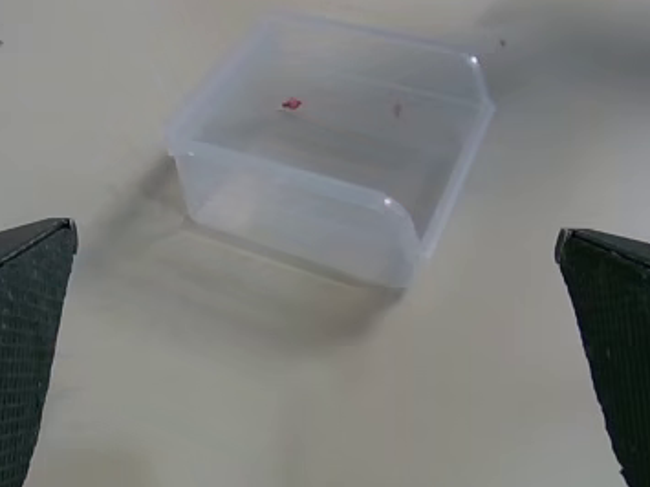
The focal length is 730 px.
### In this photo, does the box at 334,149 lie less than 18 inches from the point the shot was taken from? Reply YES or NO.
YES

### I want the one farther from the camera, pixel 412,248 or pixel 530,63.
pixel 530,63

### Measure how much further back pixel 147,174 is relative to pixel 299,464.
3.9 inches

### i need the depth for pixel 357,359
9.8 inches

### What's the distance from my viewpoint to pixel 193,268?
11.0 inches

